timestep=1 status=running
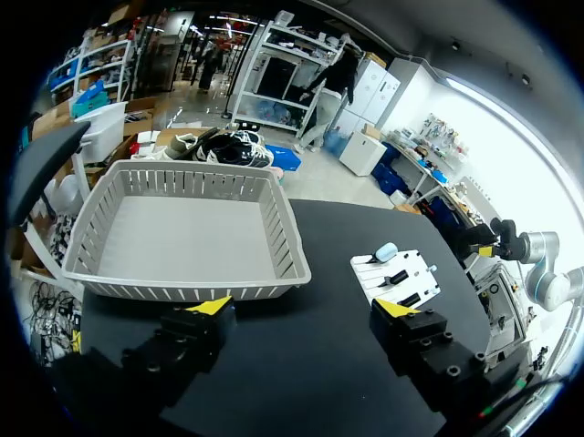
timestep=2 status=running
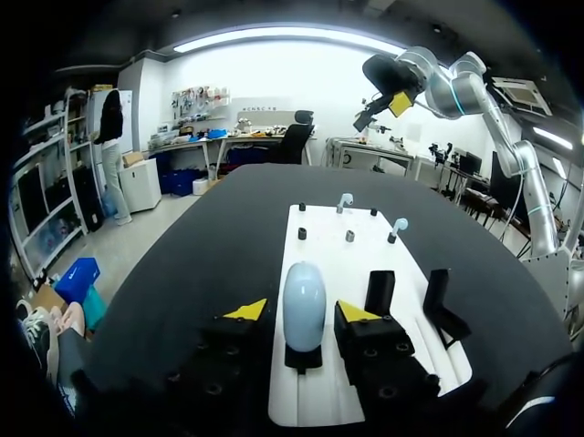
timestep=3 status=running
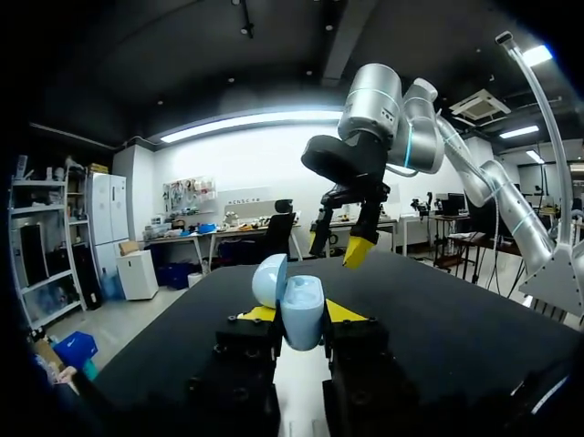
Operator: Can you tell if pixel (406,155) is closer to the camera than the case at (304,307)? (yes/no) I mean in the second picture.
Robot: No.
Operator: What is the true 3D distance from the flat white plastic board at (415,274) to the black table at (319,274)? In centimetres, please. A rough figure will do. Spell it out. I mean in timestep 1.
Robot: Twenty-nine centimetres.
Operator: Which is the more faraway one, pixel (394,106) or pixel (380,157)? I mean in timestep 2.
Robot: Pixel (380,157).
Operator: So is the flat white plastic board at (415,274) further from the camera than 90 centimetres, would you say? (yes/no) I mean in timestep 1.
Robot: No.
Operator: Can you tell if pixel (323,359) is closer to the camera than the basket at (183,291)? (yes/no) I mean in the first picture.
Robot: No.
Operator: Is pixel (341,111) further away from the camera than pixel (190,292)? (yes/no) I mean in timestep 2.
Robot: Yes.
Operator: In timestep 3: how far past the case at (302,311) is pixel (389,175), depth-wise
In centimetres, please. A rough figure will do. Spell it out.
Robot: Three hundred three centimetres.
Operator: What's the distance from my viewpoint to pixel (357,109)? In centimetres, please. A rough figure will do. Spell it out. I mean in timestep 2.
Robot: Two hundred fifty centimetres.
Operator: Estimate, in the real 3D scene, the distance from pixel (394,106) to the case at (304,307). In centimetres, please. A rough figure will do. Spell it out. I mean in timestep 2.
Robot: Twenty-eight centimetres.
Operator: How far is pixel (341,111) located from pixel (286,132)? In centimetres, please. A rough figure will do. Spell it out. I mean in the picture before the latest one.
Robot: One hundred twenty-nine centimetres.
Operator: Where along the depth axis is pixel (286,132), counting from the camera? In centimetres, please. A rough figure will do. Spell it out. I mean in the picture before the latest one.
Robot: One hundred eighty-five centimetres.
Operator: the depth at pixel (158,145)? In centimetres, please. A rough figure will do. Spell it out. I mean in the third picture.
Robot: Two hundred eighty-two centimetres.
